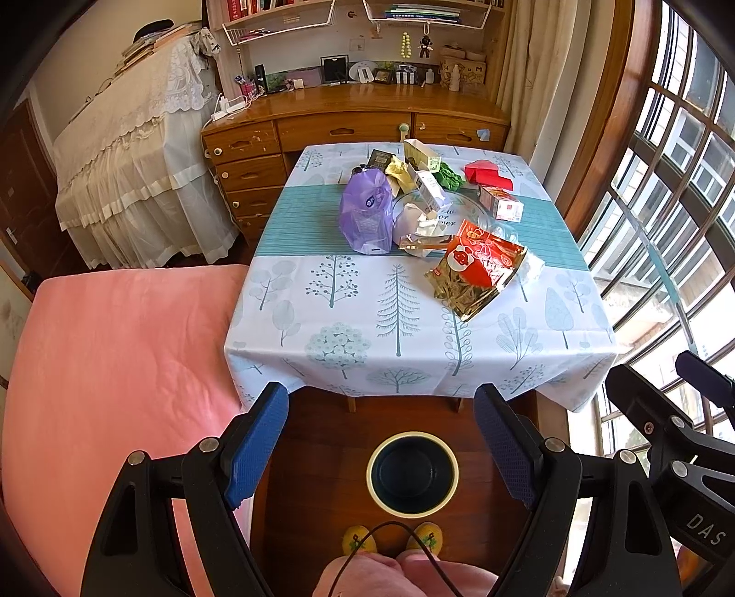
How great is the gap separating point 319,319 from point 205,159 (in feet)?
4.042

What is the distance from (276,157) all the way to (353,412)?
1.016m

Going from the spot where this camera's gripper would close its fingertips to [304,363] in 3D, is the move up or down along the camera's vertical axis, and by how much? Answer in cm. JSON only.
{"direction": "down", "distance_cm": 3.1}

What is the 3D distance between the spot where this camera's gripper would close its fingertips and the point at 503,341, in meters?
0.261

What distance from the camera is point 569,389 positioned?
44.0 centimetres

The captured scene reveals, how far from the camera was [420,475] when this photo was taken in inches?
26.94

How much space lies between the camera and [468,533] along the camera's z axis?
2.154 ft

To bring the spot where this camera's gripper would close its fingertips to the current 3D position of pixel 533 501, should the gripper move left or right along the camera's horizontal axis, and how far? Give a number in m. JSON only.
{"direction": "right", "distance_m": 0.043}

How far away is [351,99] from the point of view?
0.864 meters

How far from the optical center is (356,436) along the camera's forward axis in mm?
856

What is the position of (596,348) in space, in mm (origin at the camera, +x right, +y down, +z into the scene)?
(326, 52, 332)

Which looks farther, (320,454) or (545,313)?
(320,454)

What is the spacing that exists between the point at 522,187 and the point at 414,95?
707 millimetres

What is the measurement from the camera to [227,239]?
1.329 meters

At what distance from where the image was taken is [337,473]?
78.4 cm

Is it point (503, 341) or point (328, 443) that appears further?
point (328, 443)

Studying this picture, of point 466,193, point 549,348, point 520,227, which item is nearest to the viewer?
point 549,348

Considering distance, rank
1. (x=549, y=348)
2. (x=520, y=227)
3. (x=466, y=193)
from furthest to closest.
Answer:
1. (x=466, y=193)
2. (x=520, y=227)
3. (x=549, y=348)

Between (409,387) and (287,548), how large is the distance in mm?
727

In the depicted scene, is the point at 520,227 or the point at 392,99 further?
the point at 392,99

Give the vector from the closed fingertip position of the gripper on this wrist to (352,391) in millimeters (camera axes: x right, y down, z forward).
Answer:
(-44, 96, 336)

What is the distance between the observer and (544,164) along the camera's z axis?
2.440 feet

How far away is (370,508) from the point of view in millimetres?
721

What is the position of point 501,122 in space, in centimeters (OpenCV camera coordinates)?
(42.6, -66.5, 75.4)

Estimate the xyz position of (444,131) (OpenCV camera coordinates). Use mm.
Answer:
(230, -640, 824)

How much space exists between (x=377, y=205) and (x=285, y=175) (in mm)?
860

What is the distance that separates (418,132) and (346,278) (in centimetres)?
75.8
